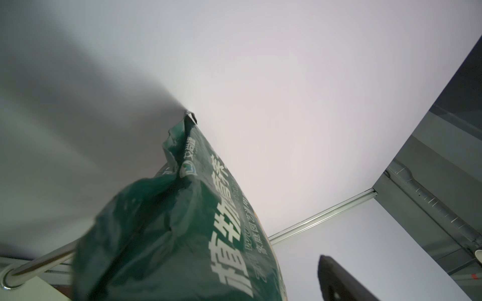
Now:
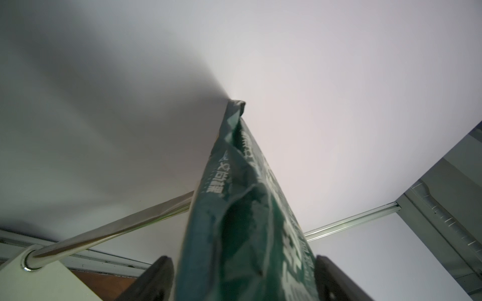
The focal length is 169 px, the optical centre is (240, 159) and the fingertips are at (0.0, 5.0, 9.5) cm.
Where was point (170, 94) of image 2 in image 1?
[129, 109]
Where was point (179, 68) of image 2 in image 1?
[133, 86]
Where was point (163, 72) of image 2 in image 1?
[118, 91]
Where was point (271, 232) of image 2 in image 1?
[193, 207]
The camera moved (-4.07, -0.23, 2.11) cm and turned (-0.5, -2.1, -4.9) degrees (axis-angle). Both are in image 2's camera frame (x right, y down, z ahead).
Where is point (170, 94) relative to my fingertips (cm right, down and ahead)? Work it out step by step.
In image 1: (129, 109)
Lens distortion: small
Without the rotation = (129, 109) rotated by (0.5, 2.1, 4.9) degrees = (142, 100)
Disparity in x = 142 - 170 = -28 px
Pixels from centre = 142 - 240 = -98 px
Depth = (focal length * move right - pixels from centre * move ahead) / disparity = (169 * (-4.07) - (-98) * 2.11) / (-28) = (-687.83 - (-206.78)) / (-28) = -481.05 / (-28) = 17.2 cm
Right of the camera ≈ -7.2 cm
Down from the camera ≈ -6.3 cm
From the fingertips = (right, down, depth) - fingertips = (-7.2, -6.3, 17.2) - (0.0, 5.0, 9.5) = (-7.2, -11.3, 7.7) cm
Between the fingers? no
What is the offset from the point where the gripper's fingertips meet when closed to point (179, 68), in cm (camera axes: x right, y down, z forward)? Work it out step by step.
In image 1: (133, 86)
Lens distortion: small
Without the rotation = (133, 86) rotated by (0.5, 2.1, 4.9) degrees = (148, 77)
Disparity in x = 148 - 179 = -31 px
Pixels from centre = 148 - 240 = -92 px
Depth = (focal length * move right - pixels from centre * move ahead) / disparity = (169 * (-4.07) - (-92) * 2.11) / (-31) = (-687.83 - (-194.12)) / (-31) = -493.71 / (-31) = 15.9 cm
Right of the camera ≈ -5.7 cm
Down from the camera ≈ -8.1 cm
From the fingertips = (right, down, depth) - fingertips = (-5.7, -8.1, 15.9) - (0.0, 5.0, 9.5) = (-5.7, -13.1, 6.4) cm
Between the fingers? no
